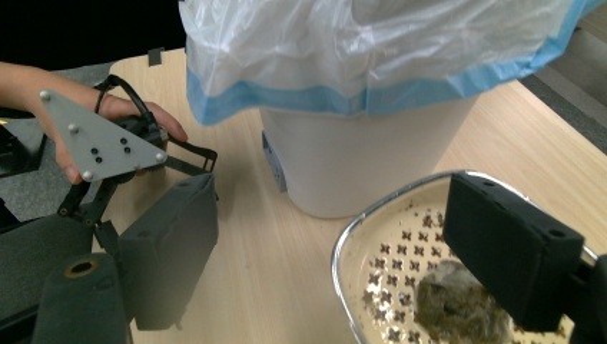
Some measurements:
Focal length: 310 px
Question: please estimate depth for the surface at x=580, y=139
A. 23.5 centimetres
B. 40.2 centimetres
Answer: B

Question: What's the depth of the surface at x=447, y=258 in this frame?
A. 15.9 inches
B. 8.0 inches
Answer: B

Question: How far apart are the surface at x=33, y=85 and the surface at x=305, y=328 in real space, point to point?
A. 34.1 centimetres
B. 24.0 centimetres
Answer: A

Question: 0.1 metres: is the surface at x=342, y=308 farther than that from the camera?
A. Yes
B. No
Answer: A

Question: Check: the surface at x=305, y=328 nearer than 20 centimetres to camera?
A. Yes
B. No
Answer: B

